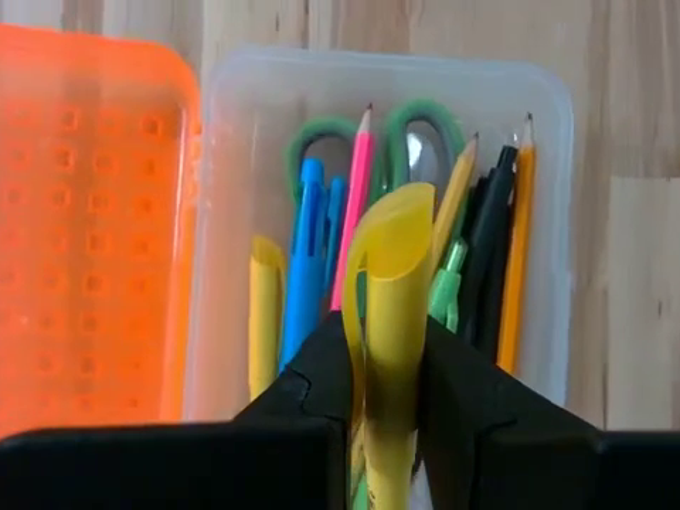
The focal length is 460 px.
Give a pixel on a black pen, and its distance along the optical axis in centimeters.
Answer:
(489, 242), 17.8 centimeters

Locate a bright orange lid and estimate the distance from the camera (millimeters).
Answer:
(36,227), 192 millimeters

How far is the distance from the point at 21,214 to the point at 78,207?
0.023 m

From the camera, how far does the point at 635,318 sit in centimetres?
19.3

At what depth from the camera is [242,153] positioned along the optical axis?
0.193 metres

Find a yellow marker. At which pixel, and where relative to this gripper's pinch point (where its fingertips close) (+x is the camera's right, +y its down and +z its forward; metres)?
(390, 306), offset (-0.004, -0.011, -0.030)

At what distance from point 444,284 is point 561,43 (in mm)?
121

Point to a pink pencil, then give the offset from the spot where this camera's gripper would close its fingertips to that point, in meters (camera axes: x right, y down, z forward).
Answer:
[350,200], offset (-0.008, -0.041, 0.068)

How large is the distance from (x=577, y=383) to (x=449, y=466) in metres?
0.149

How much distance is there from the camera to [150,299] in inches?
7.66

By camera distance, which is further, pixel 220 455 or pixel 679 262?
pixel 679 262

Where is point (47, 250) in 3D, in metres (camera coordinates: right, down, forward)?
(-0.122, -0.002, 0.193)

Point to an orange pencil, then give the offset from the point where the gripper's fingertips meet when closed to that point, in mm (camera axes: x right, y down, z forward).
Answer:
(517, 242), offset (58, -25, 71)

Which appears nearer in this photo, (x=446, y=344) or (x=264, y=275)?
(x=446, y=344)

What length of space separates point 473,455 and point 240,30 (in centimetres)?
19.7

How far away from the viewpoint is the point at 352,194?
0.177 meters

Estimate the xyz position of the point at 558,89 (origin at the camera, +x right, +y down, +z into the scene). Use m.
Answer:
(0.095, -0.072, 0.197)

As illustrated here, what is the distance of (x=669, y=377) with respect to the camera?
0.631 ft

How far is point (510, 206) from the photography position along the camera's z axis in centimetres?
18.3

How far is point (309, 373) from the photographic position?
7.4 cm

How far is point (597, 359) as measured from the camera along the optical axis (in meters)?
0.193

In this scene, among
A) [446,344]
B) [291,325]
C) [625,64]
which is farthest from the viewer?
[625,64]
